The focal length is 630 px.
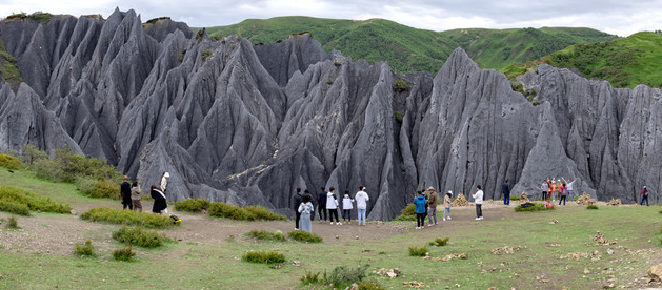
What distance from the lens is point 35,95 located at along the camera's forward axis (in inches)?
2979

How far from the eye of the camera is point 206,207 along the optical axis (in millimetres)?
29115

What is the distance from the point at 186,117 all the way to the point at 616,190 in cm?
5003

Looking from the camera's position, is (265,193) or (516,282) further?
(265,193)

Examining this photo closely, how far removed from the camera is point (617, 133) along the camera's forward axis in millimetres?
57962

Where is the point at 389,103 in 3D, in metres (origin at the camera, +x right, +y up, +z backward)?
(6.39, 4.50, -67.46)

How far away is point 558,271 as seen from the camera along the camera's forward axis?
15.7m

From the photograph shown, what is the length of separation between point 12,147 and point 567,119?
58.7m

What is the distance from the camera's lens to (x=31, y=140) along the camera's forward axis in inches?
2794

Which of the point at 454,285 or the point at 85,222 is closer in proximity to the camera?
the point at 454,285

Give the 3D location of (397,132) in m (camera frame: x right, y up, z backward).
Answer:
(7.14, 1.30, -66.98)

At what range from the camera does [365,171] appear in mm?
62640

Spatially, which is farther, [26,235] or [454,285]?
[26,235]

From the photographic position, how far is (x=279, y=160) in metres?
64.0

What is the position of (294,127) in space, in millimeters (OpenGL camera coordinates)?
(-4259, 2028, -73199)

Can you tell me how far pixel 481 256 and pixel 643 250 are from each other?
4.58 metres

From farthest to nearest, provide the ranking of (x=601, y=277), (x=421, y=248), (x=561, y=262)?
1. (x=421, y=248)
2. (x=561, y=262)
3. (x=601, y=277)

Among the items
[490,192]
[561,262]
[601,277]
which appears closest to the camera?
[601,277]

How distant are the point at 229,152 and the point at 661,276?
6203 cm

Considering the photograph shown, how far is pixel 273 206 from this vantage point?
59.9 metres

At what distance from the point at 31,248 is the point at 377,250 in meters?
10.6

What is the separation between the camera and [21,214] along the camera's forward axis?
847 inches

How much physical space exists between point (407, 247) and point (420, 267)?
13.7 feet
